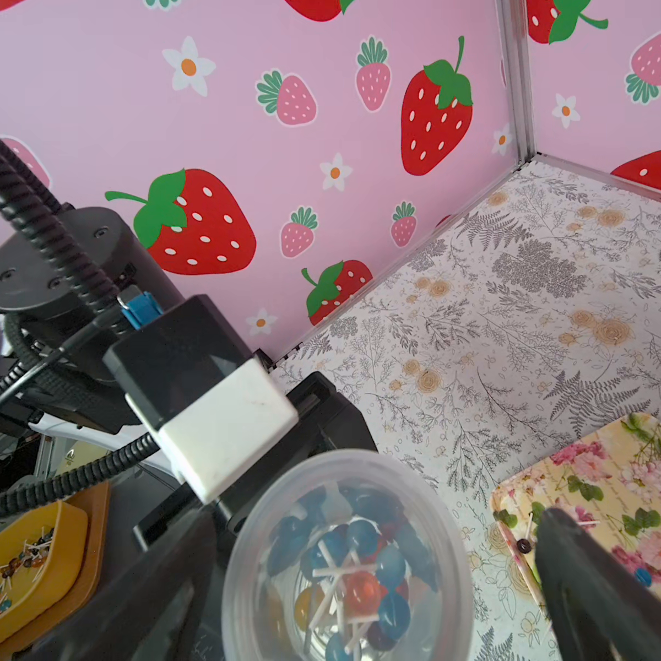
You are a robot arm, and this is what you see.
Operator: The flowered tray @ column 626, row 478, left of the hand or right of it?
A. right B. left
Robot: A
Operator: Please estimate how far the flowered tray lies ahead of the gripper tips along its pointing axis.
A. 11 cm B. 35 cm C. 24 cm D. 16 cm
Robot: C
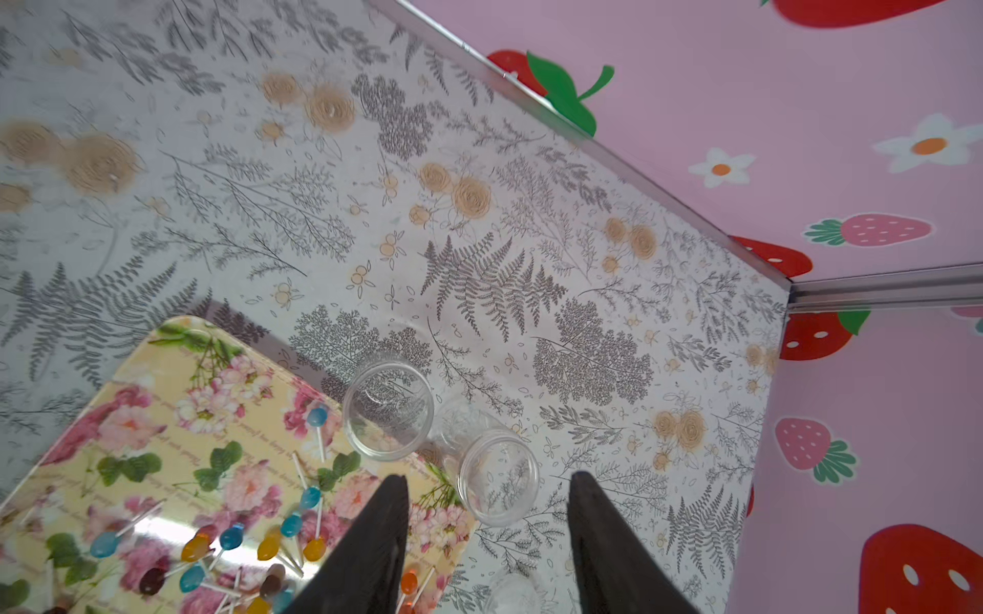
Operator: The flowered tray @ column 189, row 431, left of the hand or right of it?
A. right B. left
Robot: B
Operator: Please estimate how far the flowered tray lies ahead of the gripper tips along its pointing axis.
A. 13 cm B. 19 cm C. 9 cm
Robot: A
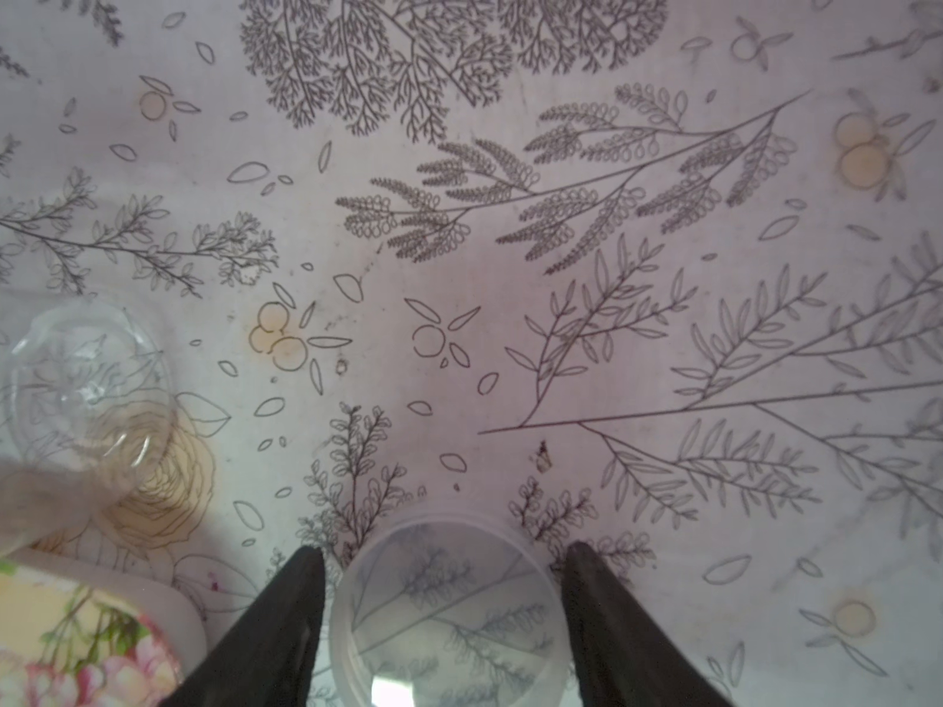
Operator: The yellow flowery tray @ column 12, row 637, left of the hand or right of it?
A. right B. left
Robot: B
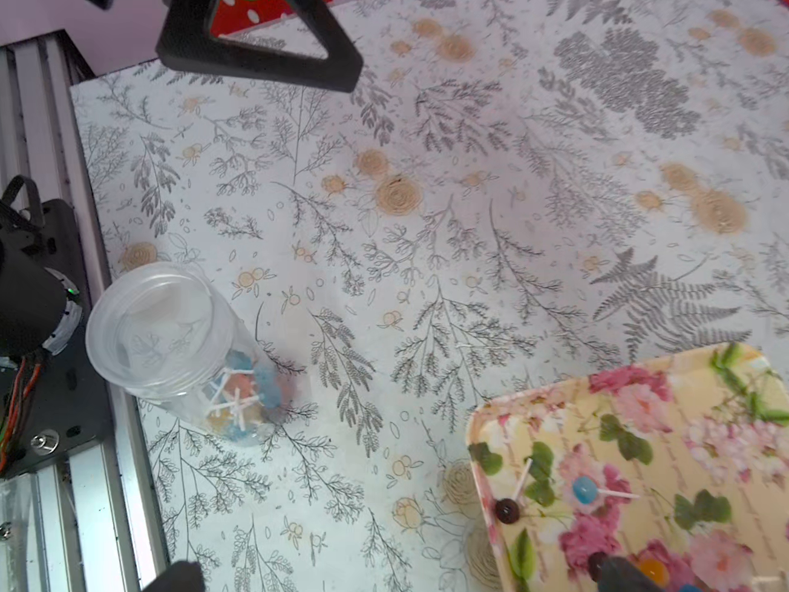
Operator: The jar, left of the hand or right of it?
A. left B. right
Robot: A
